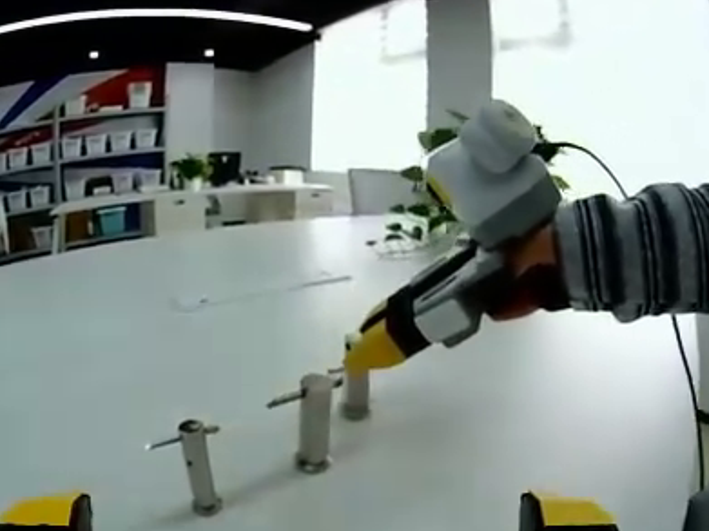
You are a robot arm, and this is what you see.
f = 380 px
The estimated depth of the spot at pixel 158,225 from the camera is 8.5 ft.
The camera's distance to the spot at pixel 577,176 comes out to 7.4 ft.
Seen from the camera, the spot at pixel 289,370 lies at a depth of 1.1 ft.
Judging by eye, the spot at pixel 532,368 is 1.3 ft from the camera.
